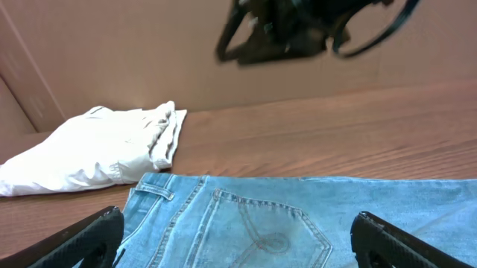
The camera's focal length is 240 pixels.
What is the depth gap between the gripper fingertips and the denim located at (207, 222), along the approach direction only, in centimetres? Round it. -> 16
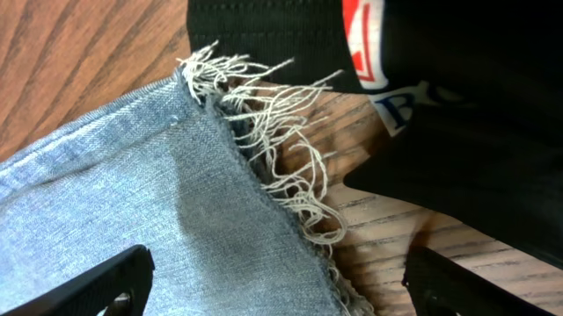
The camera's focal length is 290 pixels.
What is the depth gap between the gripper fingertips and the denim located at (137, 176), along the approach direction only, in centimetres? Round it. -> 3
